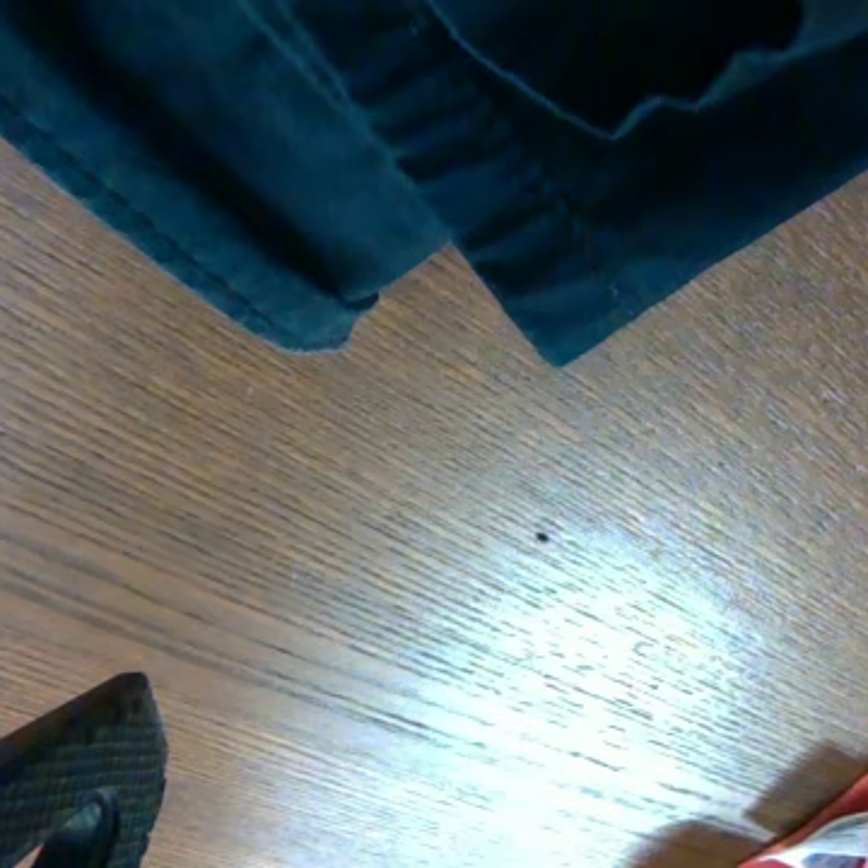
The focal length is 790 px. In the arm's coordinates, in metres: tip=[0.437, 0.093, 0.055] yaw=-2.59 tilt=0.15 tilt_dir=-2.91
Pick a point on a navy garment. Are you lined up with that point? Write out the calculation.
Navy garment: at (300, 141)
Going straight down, the gripper lands at: (494, 451)
Offset right in the picture ≈ -0.024 m
Offset up in the picture ≈ 0.062 m
Picture right, in the arm's axes = (cos(yaw), sin(yaw)) = (cos(-2.59), sin(-2.59)) = (-0.852, -0.524)
Picture up, in the arm's axes = (-sin(yaw), cos(yaw)) = (0.524, -0.852)
Move = offset right × picture right + offset up × picture up = -0.024 × (-0.852, -0.524) + 0.062 × (0.524, -0.852) = (0.053, -0.040) m
New position = tip + move = (0.437, 0.093) + (0.053, -0.040) = (0.490, 0.053) m
Length of the move = √(0.053² + (-0.040)²) = 0.066 m
Lined up (within 0.02 m)? 0.066 ≥ 0.02, so no
